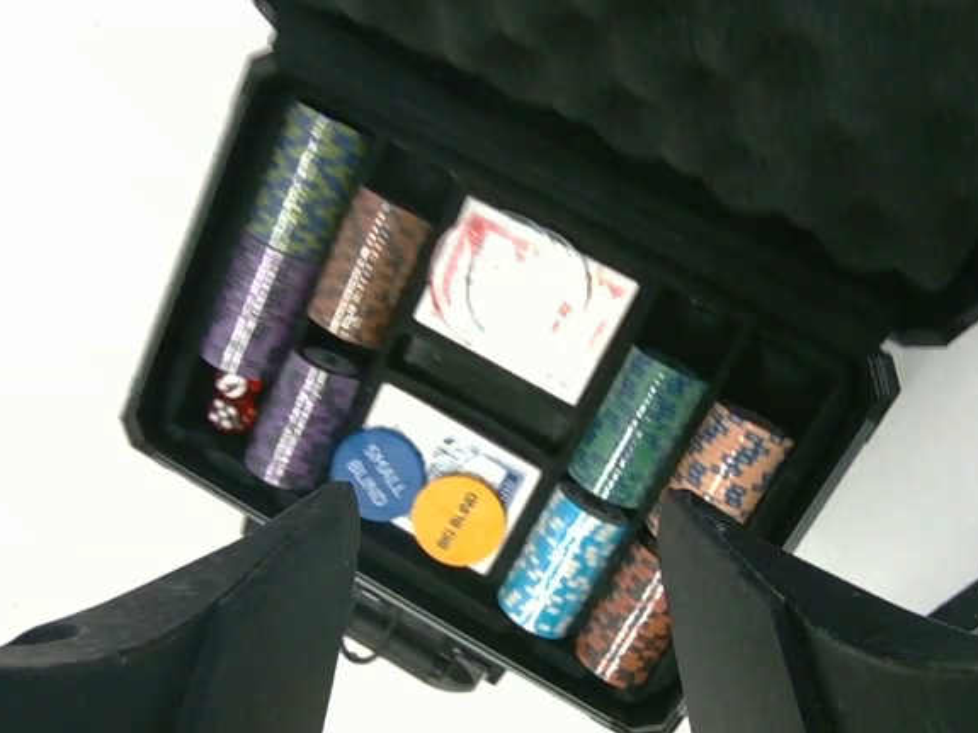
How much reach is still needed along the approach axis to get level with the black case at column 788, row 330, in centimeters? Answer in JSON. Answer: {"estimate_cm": 14.6}
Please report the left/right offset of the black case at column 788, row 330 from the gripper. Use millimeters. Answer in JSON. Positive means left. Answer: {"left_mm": -118}
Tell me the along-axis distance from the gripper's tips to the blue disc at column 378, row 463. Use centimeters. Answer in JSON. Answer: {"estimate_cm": 13.9}
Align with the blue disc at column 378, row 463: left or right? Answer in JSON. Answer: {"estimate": "left"}
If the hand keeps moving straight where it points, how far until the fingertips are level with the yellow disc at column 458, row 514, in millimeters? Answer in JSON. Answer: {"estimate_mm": 117}
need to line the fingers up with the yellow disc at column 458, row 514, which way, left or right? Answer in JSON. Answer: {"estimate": "left"}
